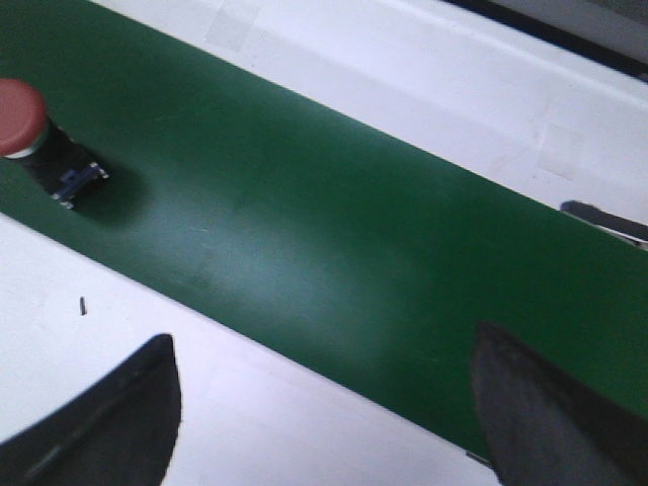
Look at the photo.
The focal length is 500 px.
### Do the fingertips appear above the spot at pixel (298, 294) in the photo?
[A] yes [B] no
[B]

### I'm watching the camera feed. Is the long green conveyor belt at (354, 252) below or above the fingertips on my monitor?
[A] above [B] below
[A]

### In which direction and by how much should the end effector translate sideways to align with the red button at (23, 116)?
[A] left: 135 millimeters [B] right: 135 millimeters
[A]

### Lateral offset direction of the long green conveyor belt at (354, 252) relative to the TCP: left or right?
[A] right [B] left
[A]

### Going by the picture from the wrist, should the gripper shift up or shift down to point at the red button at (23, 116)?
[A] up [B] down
[A]

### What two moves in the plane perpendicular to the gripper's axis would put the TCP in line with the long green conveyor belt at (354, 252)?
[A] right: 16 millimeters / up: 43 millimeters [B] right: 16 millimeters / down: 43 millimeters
[B]

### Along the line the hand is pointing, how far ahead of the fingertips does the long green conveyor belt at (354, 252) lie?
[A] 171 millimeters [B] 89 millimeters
[A]

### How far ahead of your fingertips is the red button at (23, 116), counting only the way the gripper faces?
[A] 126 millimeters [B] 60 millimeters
[A]

